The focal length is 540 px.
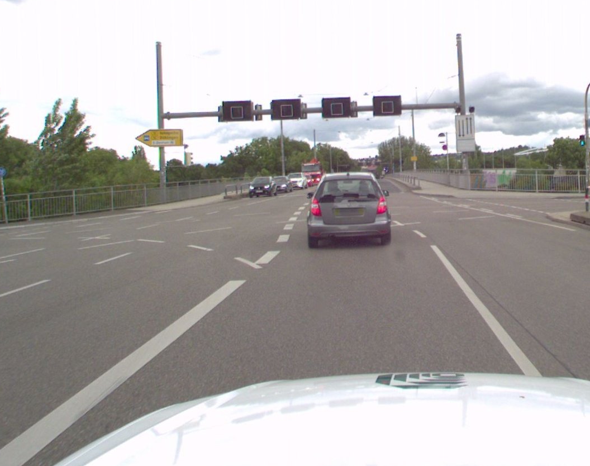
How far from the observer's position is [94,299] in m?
8.01

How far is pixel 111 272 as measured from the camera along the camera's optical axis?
401 inches

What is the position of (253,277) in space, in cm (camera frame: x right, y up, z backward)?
(-53, -63, -858)

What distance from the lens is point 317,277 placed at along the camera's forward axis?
833cm

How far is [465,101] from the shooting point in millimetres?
33350

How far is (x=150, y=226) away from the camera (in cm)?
2091

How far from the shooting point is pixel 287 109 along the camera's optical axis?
34.7 meters

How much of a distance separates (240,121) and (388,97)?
983cm

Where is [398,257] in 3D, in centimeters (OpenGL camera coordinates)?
(187, -45, -953)

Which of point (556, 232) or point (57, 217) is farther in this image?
point (57, 217)

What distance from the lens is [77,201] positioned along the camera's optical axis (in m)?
32.8

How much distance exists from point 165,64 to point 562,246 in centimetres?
3119

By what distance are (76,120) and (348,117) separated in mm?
15231

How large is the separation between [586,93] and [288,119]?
18593mm

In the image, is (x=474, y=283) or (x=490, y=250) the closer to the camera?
(x=474, y=283)

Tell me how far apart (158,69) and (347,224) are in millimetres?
28800

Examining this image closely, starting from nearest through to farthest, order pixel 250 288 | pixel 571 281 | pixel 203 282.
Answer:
pixel 571 281 → pixel 250 288 → pixel 203 282

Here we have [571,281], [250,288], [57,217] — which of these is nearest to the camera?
[571,281]

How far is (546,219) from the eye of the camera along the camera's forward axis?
15.0m

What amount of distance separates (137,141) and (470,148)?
21026 mm

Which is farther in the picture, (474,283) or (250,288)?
(250,288)

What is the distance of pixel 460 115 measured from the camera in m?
33.4

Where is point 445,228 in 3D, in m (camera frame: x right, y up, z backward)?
(3.99, 0.08, -13.84)
